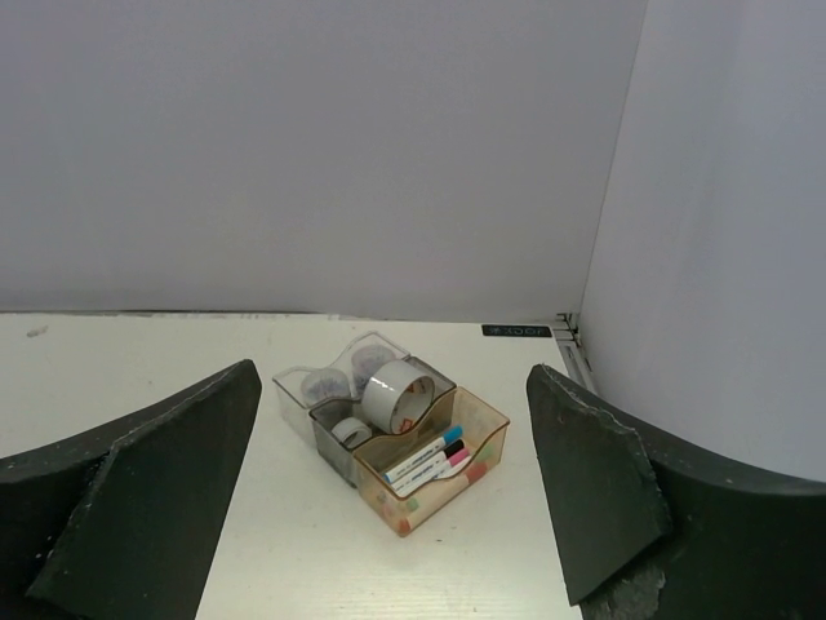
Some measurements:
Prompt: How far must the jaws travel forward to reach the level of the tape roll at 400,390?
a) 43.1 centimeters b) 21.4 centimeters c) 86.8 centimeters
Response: b)

